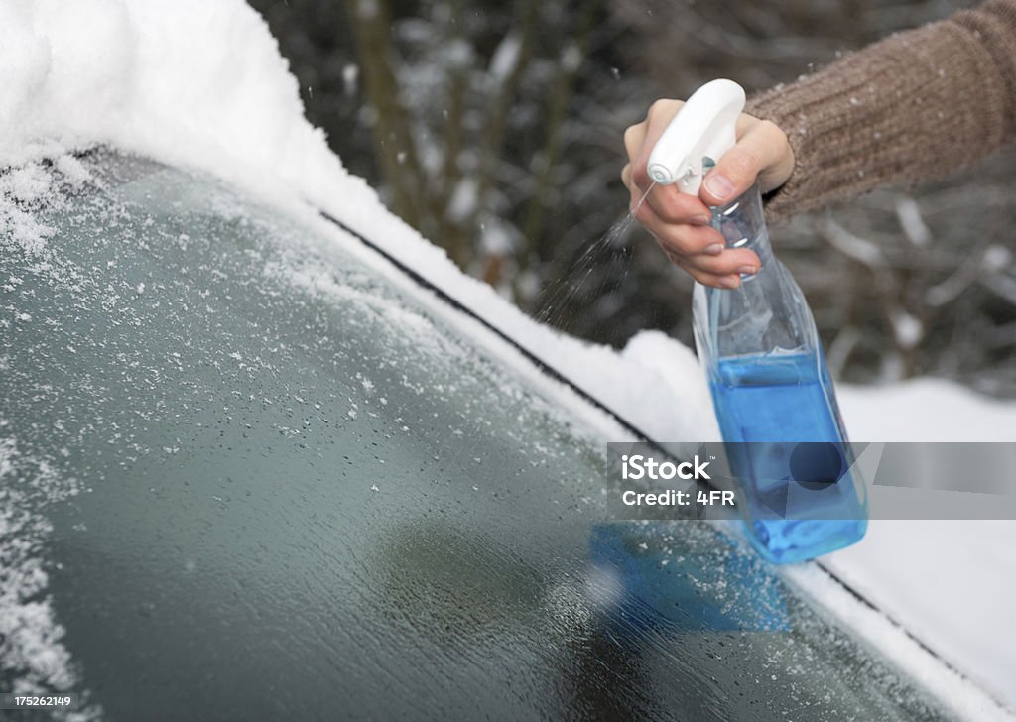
What distance is the spray bottle at x=765, y=361 from the camera at?
=> 855 mm
If I drew a straight line from the white spray nozzle at x=697, y=135 to the spray bottle at x=765, y=361, how long would it be?
=> 159 mm
I need the actual distance from the spot at pixel x=260, y=319 to the spot at pixel x=237, y=330, not the on-screen one.
=> 20 mm
How far off is the spot at pixel x=235, y=439 from the spot at pixel x=793, y=537?
=> 343 mm
